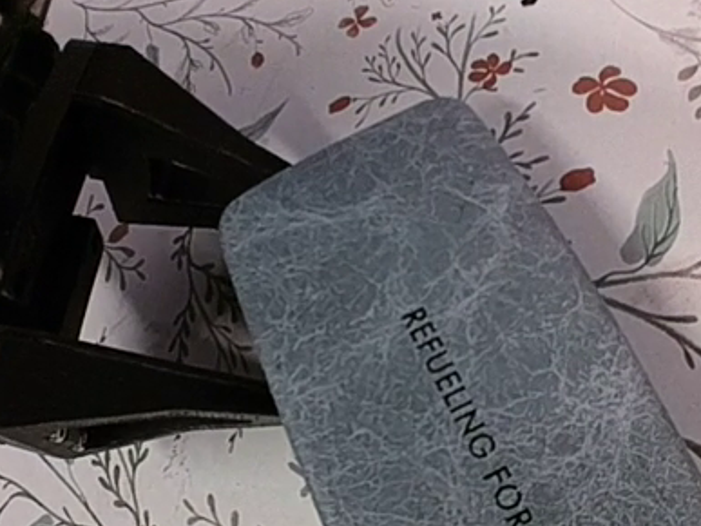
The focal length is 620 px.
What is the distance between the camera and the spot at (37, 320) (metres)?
Around 0.161 m.
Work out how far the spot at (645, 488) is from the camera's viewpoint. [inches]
3.6 in.
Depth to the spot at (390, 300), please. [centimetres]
Around 11.9 cm.
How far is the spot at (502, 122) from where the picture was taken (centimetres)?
It's roughly 16.8 cm from the lens.
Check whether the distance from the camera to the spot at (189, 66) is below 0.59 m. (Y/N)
Y
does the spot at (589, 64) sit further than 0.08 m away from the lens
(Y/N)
Y
